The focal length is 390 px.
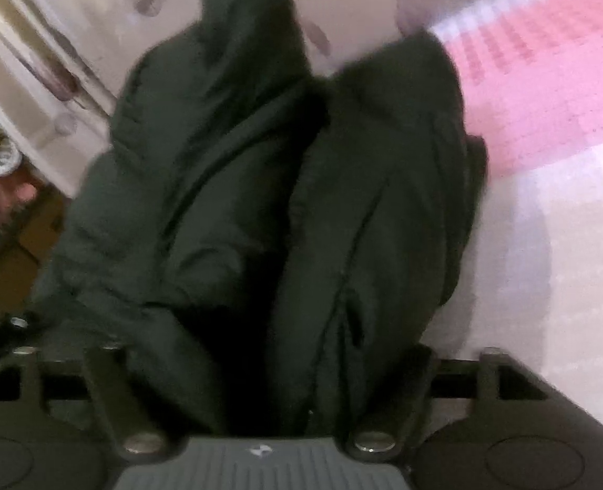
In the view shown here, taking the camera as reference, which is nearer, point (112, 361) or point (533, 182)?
point (112, 361)

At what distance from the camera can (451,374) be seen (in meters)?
0.09

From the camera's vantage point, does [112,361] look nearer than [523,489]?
No

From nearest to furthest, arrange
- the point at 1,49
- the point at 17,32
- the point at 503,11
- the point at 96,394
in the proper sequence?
1. the point at 96,394
2. the point at 503,11
3. the point at 17,32
4. the point at 1,49

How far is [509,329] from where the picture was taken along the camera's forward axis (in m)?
0.14

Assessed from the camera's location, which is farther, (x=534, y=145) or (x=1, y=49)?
(x=1, y=49)

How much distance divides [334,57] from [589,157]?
1.562 ft

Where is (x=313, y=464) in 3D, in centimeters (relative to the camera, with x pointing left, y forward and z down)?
(-0.2, 5.3, 3.3)

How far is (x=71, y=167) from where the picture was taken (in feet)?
3.12

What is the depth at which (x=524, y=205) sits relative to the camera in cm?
17.4

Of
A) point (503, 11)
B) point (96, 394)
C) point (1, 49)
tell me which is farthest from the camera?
point (1, 49)

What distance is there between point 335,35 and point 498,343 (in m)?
0.52

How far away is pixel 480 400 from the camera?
0.07 meters

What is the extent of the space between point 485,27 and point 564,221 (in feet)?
0.95

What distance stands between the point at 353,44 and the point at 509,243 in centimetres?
47.1

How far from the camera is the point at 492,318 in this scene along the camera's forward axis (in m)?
0.15

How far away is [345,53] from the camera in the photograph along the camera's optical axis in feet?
1.80

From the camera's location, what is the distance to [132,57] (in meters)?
0.64

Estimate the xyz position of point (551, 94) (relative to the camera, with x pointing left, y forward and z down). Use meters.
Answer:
(-0.164, 0.204, -0.094)

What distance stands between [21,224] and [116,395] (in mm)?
1117

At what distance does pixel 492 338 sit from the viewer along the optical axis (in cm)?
14.5

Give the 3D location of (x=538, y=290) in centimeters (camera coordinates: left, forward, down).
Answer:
(-9.9, 14.3, 1.9)
